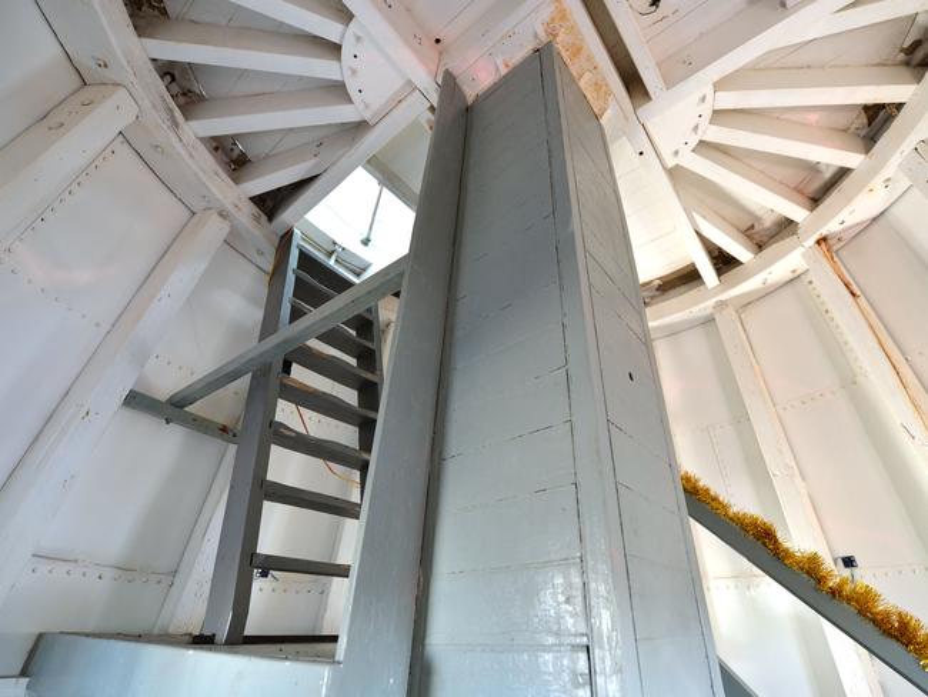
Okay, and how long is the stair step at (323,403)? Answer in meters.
0.54

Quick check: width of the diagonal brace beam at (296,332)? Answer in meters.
0.09

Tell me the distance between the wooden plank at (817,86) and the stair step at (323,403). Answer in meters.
3.22

